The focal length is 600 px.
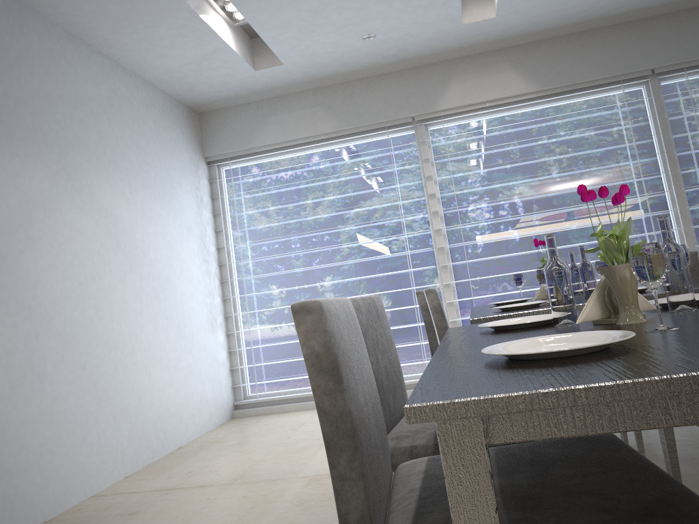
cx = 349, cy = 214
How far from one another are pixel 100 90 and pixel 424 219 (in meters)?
2.50

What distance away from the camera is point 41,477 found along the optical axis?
8.77 feet

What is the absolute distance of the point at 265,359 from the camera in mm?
4892

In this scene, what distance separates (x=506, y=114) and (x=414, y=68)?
2.66 ft

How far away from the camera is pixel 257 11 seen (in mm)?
3532

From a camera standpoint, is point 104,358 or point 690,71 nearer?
point 104,358

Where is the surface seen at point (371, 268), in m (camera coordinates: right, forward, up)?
(0.18, 4.81, -0.43)

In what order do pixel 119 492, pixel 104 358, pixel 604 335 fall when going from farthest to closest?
pixel 104 358 → pixel 119 492 → pixel 604 335

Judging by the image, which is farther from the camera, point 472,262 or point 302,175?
point 302,175

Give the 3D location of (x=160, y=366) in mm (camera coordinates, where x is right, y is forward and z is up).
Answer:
(-1190, 3806, -960)

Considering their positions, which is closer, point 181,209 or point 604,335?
point 604,335

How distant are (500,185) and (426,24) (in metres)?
1.39

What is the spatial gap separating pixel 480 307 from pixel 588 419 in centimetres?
245

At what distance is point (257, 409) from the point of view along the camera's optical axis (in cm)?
469

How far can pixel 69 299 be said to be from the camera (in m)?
3.06

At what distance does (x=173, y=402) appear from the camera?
3880mm

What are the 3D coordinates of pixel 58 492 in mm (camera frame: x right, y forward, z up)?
(-1329, 2755, -1269)

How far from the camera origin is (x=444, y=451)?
64 cm

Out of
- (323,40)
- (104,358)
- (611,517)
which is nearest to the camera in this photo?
(611,517)

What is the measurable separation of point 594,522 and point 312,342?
0.40 m

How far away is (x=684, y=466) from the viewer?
2.18 meters

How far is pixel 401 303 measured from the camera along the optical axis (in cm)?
473

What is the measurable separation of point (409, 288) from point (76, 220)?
2427 mm
